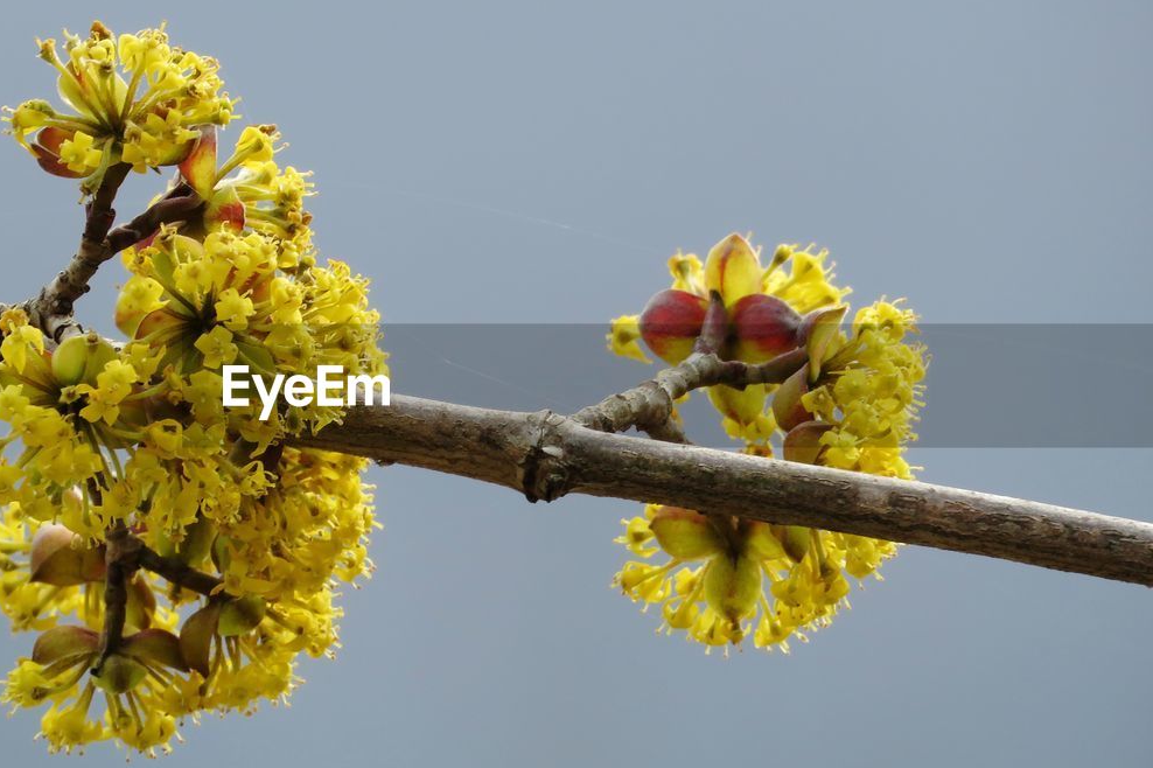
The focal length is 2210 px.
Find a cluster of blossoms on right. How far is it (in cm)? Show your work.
Location: (785, 413)
Opposite edges: (735, 644), (806, 250)
Apparent size = sqrt((806 - 735)^2 + (644 - 250)^2) = 400 px
Actual size: about 3.5 cm
Depth = focal length * actual size / apparent size = 2210 * 3.5 / 400 = 19.3 cm
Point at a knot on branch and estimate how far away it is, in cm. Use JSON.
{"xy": [545, 459], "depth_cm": 16.4}
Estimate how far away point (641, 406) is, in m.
0.18
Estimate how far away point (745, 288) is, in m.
0.20
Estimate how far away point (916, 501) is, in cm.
16.0
